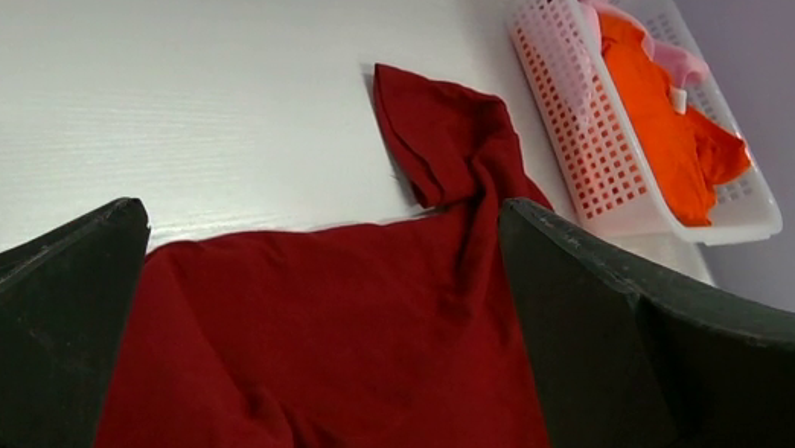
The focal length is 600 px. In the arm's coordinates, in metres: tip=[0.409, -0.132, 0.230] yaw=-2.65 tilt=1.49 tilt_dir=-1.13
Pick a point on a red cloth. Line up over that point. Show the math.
Red cloth: at (344, 363)
Spot straight below the gripper: (103, 374)
Gap right in the picture ≈ 0.144 m
Gap up in the picture ≈ 0.024 m
Picture right, in the arm's axes = (cos(yaw), sin(yaw)) = (cos(-2.65), sin(-2.65)) = (-0.882, -0.472)
Picture up, in the arm's axes = (-sin(yaw), cos(yaw)) = (0.472, -0.882)
Move = gap right × picture right + gap up × picture up = 0.144 × (-0.882, -0.472) + 0.024 × (0.472, -0.882) = (-0.116, -0.089) m
New position = tip + move = (0.409, -0.132) + (-0.116, -0.089) = (0.293, -0.221) m
Length of the move = √((-0.116)² + (-0.089)²) = 0.146 m
Lined up before the move (within 0.02 m)? 0.146 ≥ 0.02, so no
